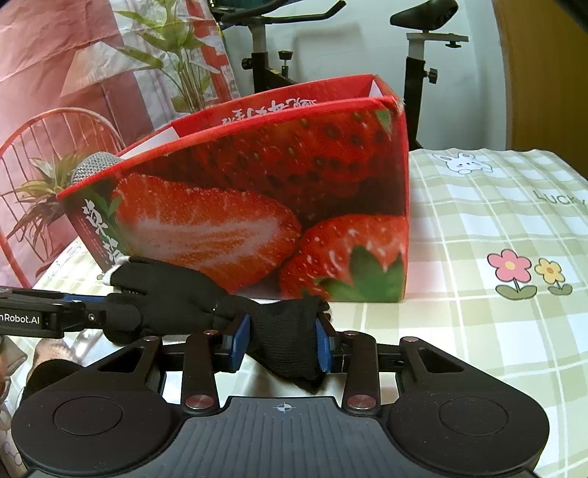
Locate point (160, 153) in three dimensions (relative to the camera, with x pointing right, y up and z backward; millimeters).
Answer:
(-71, 61, -143)

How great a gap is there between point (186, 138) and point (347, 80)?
0.236 m

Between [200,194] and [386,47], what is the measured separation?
1172 mm

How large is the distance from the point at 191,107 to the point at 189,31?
0.297 meters

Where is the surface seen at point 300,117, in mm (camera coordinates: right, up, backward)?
(9, 62, -110)

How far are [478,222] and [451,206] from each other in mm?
36

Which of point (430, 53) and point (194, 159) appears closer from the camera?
point (194, 159)

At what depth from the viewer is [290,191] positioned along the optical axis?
0.138 meters

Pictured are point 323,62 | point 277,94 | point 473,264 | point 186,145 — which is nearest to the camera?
point 186,145

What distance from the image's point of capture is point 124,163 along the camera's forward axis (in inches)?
6.12

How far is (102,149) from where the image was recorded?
1.811 feet

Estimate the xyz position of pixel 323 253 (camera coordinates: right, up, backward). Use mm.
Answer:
(25, 2, -160)

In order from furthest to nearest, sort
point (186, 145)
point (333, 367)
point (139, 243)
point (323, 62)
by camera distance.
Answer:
point (323, 62) > point (139, 243) > point (186, 145) > point (333, 367)

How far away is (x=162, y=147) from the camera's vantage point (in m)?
0.141

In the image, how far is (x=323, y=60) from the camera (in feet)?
3.260

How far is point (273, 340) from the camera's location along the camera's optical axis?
13.6 centimetres

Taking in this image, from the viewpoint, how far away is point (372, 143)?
10.9cm

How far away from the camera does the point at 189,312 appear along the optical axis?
0.166 m

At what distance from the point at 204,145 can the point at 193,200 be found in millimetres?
38

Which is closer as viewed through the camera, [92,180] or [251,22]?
[92,180]

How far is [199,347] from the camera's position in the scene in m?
0.085

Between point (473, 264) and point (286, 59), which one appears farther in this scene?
point (286, 59)

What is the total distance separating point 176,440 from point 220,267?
0.513ft
